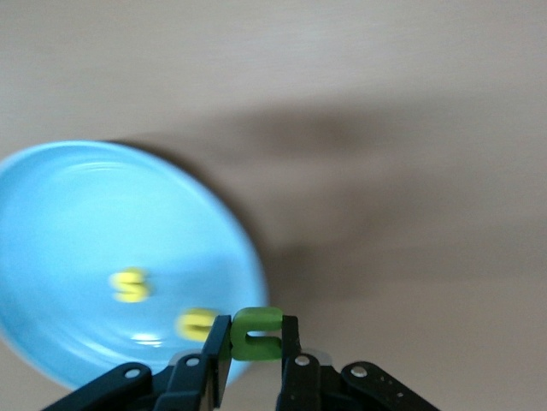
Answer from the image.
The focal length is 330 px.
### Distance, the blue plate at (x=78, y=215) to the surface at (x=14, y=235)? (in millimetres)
Approximately 48mm.

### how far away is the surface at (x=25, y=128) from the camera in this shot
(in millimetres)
Approximately 204mm.

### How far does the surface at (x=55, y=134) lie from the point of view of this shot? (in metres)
Approximately 0.204m.

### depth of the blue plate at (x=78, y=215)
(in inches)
Approximately 8.4in.

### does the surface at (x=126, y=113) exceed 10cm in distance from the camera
Yes.

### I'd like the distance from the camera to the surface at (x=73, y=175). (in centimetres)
Approximately 20.1cm.

